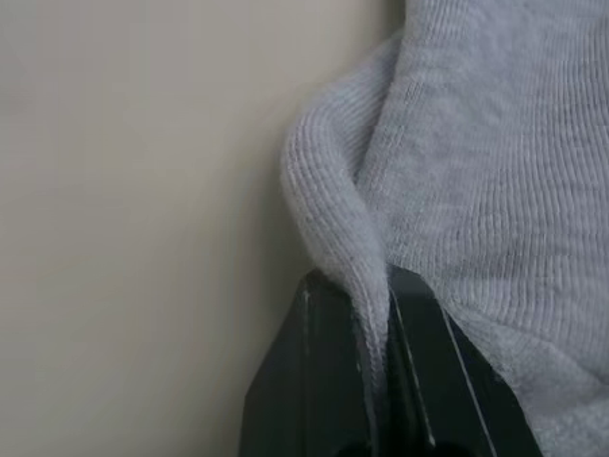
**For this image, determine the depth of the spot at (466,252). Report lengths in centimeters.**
The z-distance from the camera to the spot at (466,252) is 9.4 cm.

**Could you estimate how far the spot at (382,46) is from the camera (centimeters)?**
The spot at (382,46) is at a depth of 10.4 cm.

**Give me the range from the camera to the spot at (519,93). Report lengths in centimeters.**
The spot at (519,93) is at a depth of 10.5 cm.

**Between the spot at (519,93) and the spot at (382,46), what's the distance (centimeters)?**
As the crow flies, the spot at (519,93) to the spot at (382,46) is 2.9 cm.

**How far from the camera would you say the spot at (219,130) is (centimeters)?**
The spot at (219,130) has a depth from the camera of 10.0 cm.

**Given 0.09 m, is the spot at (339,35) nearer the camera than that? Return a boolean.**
False

